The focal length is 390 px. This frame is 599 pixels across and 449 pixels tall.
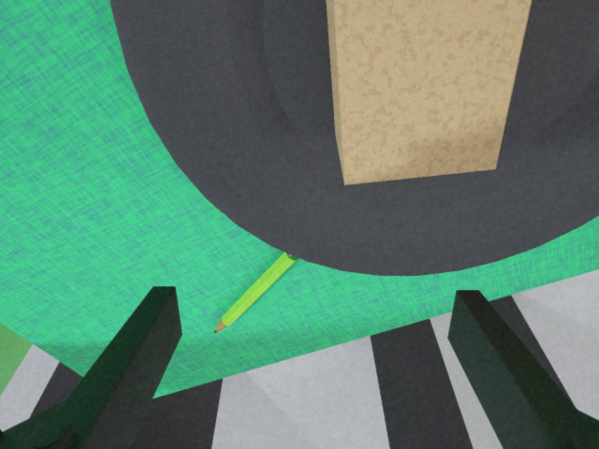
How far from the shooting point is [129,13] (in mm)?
143

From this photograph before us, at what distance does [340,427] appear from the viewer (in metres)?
2.298

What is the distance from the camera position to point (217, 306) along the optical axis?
10.66 inches

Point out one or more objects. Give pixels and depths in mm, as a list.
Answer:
- pencil [256,290]: 248 mm
- plate [281,152]: 189 mm
- box [422,84]: 127 mm

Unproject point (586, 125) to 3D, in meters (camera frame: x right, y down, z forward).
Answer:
(0.134, -0.046, 0.182)

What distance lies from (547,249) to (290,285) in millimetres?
162

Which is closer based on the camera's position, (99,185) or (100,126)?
(100,126)

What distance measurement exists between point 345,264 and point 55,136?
0.164 meters

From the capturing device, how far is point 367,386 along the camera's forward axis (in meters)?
2.025

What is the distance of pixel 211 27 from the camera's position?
0.153m

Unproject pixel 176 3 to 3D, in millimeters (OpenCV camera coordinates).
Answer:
(-46, -83, 145)

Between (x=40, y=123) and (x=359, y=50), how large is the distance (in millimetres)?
159

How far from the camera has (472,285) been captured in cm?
25.9

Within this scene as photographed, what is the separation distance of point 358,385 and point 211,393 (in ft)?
2.612

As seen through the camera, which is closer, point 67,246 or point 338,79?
point 338,79

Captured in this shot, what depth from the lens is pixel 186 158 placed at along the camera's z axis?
0.180 m

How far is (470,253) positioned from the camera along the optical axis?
21.8 centimetres

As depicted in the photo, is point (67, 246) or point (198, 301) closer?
point (67, 246)
